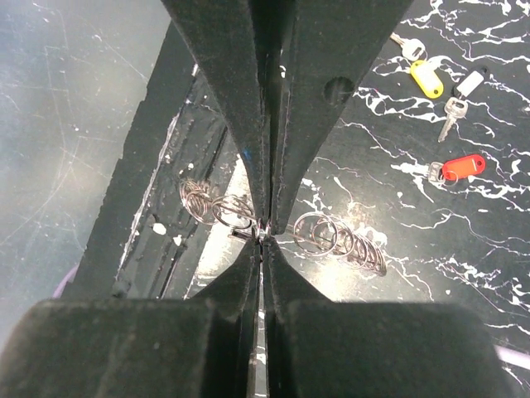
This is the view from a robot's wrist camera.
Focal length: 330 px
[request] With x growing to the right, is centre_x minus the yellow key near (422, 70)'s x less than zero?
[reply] yes
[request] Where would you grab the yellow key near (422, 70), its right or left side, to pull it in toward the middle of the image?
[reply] left
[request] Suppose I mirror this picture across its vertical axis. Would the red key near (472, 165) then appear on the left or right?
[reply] left
